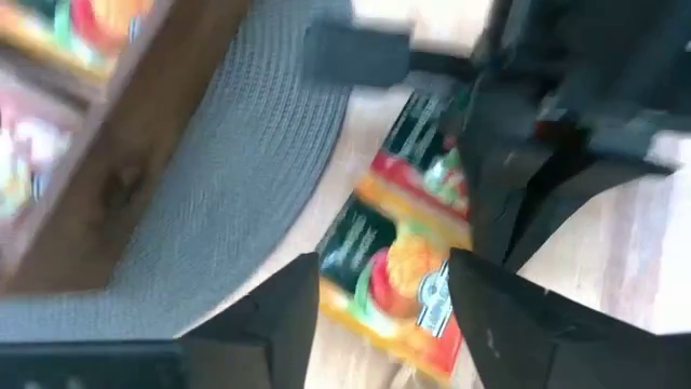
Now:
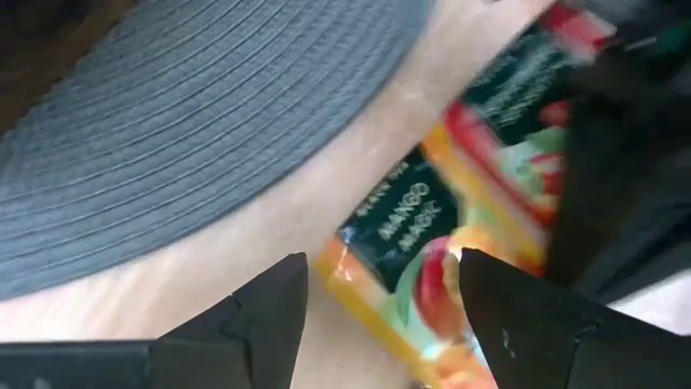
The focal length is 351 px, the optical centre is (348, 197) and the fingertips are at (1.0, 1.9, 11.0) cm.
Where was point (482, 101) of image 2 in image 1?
[397, 150]
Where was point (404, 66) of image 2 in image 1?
[337, 147]
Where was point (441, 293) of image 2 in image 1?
[389, 289]
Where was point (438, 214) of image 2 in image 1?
[377, 234]
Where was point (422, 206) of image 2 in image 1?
[365, 231]
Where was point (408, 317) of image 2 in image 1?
[366, 308]
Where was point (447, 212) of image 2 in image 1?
[386, 230]
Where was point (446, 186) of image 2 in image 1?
[383, 214]
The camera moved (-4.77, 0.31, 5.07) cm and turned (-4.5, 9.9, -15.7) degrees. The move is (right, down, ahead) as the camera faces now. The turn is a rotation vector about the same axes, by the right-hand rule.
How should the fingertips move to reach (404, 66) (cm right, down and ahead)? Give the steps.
In image 1: (337, 147)
Lens distortion: small
With the camera's turn undone = (337, 147) rotated by (4.5, -9.9, 15.7) degrees = (294, 108)
Shift in x = 294 - 404 = -110 px
Pixels from centre = 294 - 348 = -54 px
Depth = (focal length * move right - pixels from centre * move ahead) / shift = (351 * (-4.77) - (-54) * 5.07) / (-110) = (-1674.27 - (-273.78)) / (-110) = -1400.49 / (-110) = 12.7 cm
Right of the camera = (x - centre x) * depth / focal length = (404 - 348) * 12.7 / 351 = 2.0 cm
Down from the camera = (y - centre y) * depth / focal length = (66 - 197) * 12.7 / 351 = -4.7 cm
Offset = (right, down, depth) - fingertips = (2.0, -4.7, 12.7) - (1.0, 1.9, 11.0) = (1.0, -6.6, 1.7) cm
Is that point where the fingertips would close? no
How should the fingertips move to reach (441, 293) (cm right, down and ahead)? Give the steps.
In image 1: (389, 289)
Lens distortion: small
With the camera's turn undone = (389, 289) rotated by (4.5, -9.9, 15.7) degrees = (306, 260)
Shift in x = 306 - 441 = -135 px
Pixels from centre = 306 - 348 = -42 px
Depth = (focal length * move right - pixels from centre * move ahead) / shift = (351 * (-4.77) - (-42) * 5.07) / (-135) = (-1674.27 - (-212.94)) / (-135) = -1461.33 / (-135) = 10.8 cm
Right of the camera = (x - centre x) * depth / focal length = (441 - 348) * 10.8 / 351 = 2.9 cm
Down from the camera = (y - centre y) * depth / focal length = (293 - 197) * 10.8 / 351 = 3.0 cm
Offset = (right, down, depth) - fingertips = (2.9, 3.0, 10.8) - (1.0, 1.9, 11.0) = (1.9, 1.1, -0.2) cm
Is that point where the fingertips would close? yes
